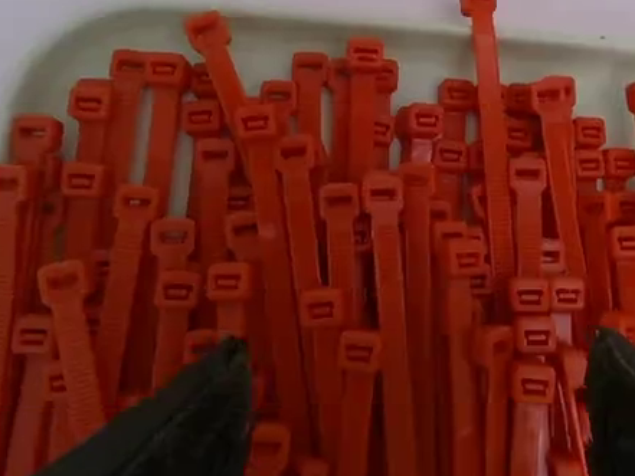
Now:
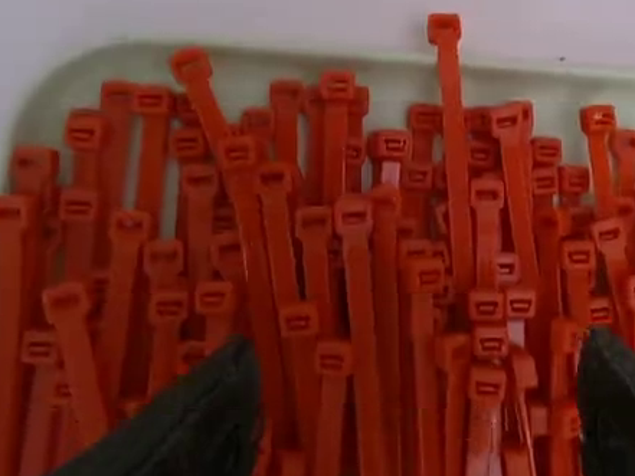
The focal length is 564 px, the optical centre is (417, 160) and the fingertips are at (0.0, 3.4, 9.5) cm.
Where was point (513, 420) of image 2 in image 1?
[561, 424]
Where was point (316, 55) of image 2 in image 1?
[342, 24]
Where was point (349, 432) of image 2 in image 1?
[377, 435]
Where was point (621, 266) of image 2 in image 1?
out of view
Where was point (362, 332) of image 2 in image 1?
[392, 322]
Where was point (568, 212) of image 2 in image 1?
[615, 196]
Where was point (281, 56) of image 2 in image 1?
[305, 26]
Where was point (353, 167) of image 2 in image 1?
[381, 145]
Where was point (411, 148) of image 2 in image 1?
[443, 126]
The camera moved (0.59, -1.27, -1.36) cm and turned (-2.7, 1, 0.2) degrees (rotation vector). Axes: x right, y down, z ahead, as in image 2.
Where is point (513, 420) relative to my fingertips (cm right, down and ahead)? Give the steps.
Match in image 1: (561, 424)
Lens distortion: small
With the camera's turn undone = (561, 424) rotated by (2.7, -1, -0.2) degrees = (549, 391)
Shift in x = 549 - 513 = 36 px
Pixels from centre = 549 - 417 = 132 px
Depth = (focal length * move right - pixels from centre * move ahead) / shift = (564 * 0.59 - 132 * (-1.36)) / 36 = (332.76 - (-179.52)) / 36 = 512.28 / 36 = 14.2 cm
Right of the camera = (x - centre x) * depth / focal length = (513 - 417) * 14.2 / 564 = 2.4 cm
Down from the camera = (y - centre y) * depth / focal length = (420 - 160) * 14.2 / 564 = 6.5 cm
From the fingertips = (right, down, depth) - fingertips = (2.4, 6.5, 14.2) - (0.0, 3.4, 9.5) = (2.4, 3.1, 4.7) cm
Would the fingertips close on that exact spot? no
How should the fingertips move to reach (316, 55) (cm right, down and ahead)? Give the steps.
Match in image 1: (342, 24)
Lens distortion: small
With the camera's turn undone = (342, 24) rotated by (2.7, -1, -0.2) degrees = (330, -5)
Shift in y = -5 - 55 = -60 px
Pixels from centre = -5 - 160 = -165 px
Depth = (focal length * move down - pixels from centre * move ahead) / shift = (564 * (-1.27) - (-165) * (-1.36)) / (-60) = (-716.28 - 224.4) / (-60) = -940.68 / (-60) = 15.7 cm
Right of the camera = (x - centre x) * depth / focal length = (316 - 417) * 15.7 / 564 = -2.8 cm
Down from the camera = (y - centre y) * depth / focal length = (55 - 160) * 15.7 / 564 = -2.9 cm
From the fingertips = (right, down, depth) - fingertips = (-2.8, -2.9, 15.7) - (0.0, 3.4, 9.5) = (-2.8, -6.3, 6.2) cm
Would the fingertips close on that exact spot? no
